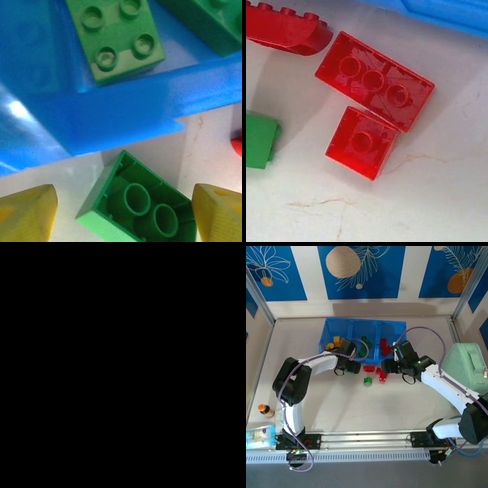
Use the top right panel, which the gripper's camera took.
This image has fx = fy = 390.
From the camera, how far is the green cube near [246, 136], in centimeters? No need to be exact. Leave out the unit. 23
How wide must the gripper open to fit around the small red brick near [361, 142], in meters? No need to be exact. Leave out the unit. 0.03
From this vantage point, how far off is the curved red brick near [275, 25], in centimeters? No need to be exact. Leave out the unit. 23
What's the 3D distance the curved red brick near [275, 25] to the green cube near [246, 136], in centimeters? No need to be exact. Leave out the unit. 7
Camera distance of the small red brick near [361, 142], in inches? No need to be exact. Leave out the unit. 9
